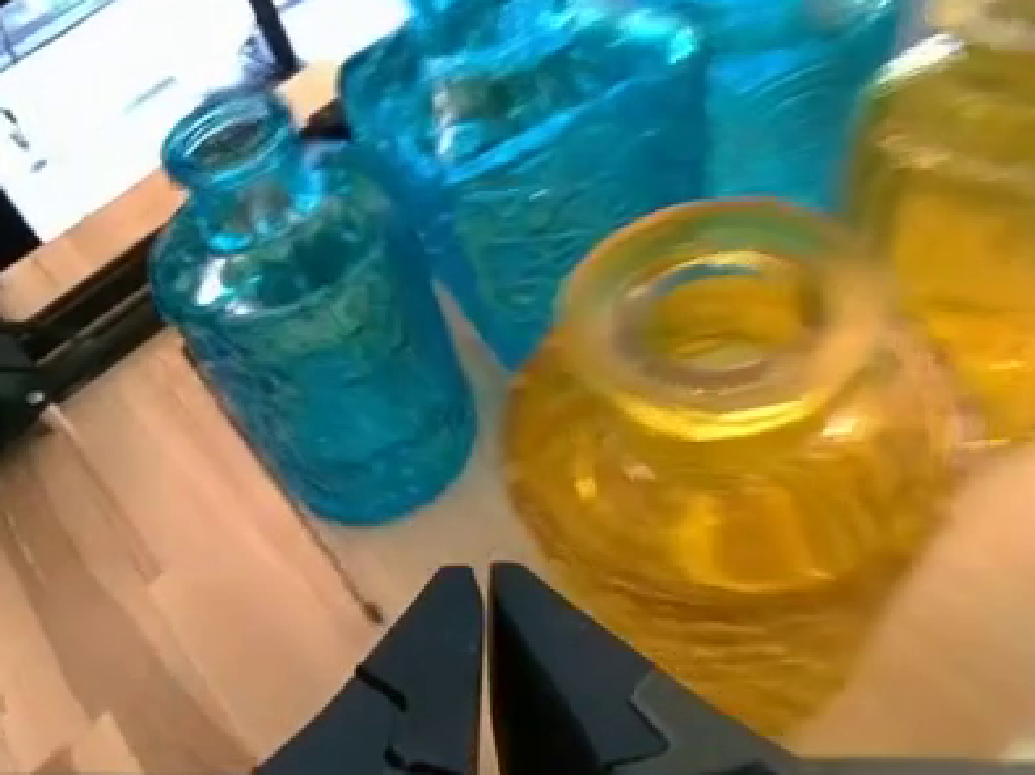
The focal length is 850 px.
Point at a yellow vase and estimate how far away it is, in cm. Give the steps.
Location: (734, 425)
Edges: (551, 336), (917, 546)
Size in pixels = √((917 − 551)² + (546 − 336)²) = 422 px
Real size ≈ 6.5 cm
Distance from the camera = focal length × real size ÷ size in pixels = 850 × 6.5 ÷ 422 = 13.1 cm
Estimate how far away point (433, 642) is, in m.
0.081
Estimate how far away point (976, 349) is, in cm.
17.7
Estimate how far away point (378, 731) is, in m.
0.064
